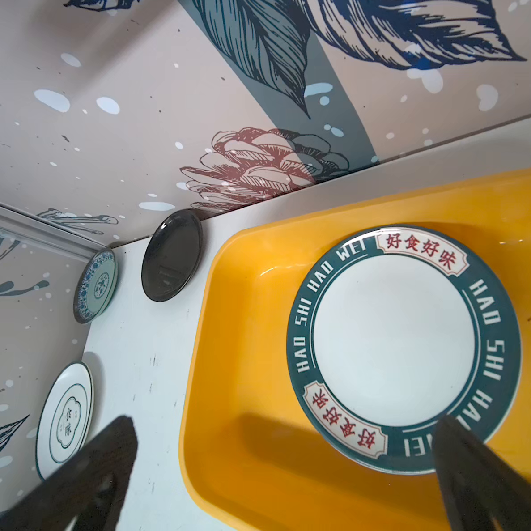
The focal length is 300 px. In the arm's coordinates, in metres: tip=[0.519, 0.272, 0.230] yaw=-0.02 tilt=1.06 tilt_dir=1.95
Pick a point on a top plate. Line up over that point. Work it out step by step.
Top plate: pixel (403, 339)
Spot straight below the gripper: (416, 422)
Offset right in the image ≈ 0.001 m
Offset up in the image ≈ 0.057 m
Image right, in the arm's axes = (cos(yaw), sin(yaw)) = (cos(-0.02), sin(-0.02)) = (1.000, -0.020)
Image up, in the arm's axes = (-sin(yaw), cos(yaw)) = (0.020, 1.000)
Move = offset right * image right + offset up * image up = 0.001 * (1.000, -0.020) + 0.057 * (0.020, 1.000) = (0.002, 0.057) m
Target = tip + move = (0.519, 0.272) + (0.002, 0.057) = (0.521, 0.329) m
Distance to move = sqrt(0.002^2 + 0.057^2) = 0.057 m
Lined up before moving (within 0.02 m)? 0.057 >= 0.02, so no
